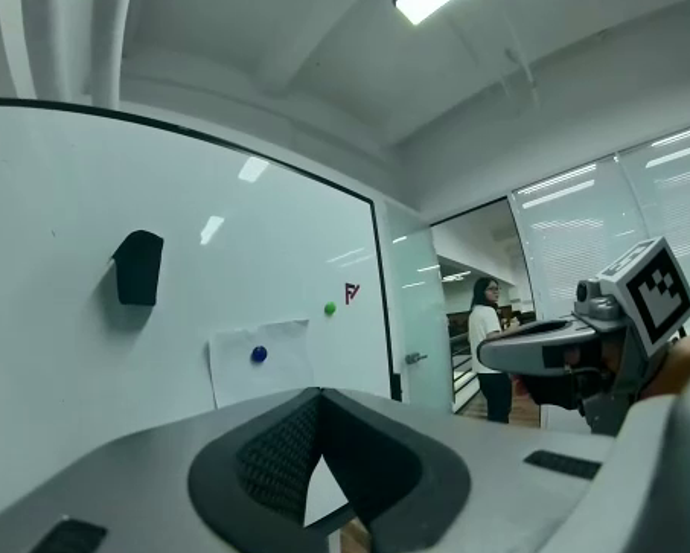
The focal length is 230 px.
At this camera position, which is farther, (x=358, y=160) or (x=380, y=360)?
(x=358, y=160)

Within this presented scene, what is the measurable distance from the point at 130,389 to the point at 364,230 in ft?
2.246

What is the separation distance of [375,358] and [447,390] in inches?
85.32

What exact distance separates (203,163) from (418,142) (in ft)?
10.056

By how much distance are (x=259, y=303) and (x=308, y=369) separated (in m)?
0.177

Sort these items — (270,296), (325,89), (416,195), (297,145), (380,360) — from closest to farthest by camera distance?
(270,296)
(380,360)
(297,145)
(325,89)
(416,195)

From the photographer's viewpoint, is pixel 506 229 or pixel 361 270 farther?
pixel 506 229

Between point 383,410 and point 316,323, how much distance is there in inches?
17.15

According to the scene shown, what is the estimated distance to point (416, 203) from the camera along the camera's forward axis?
2.800 meters

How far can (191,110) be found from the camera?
43.83 inches

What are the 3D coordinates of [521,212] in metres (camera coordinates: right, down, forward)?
(1.759, -0.629, 1.975)

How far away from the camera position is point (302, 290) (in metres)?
0.502

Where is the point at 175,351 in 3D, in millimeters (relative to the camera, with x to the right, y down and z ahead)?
(-265, 119, 298)

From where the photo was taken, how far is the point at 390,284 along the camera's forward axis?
6.389 ft

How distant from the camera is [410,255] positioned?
7.540 feet

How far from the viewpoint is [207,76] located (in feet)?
4.085

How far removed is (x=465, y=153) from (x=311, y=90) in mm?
1801

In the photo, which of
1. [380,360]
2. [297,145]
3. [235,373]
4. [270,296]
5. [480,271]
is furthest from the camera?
[480,271]

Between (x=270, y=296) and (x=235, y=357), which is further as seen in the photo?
(x=270, y=296)

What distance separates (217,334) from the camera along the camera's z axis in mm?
352

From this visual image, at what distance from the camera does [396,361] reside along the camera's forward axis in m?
1.764

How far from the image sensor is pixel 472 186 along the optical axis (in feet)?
7.555

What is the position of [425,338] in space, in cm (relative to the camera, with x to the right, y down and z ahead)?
(78.2, 59.8, 213.9)
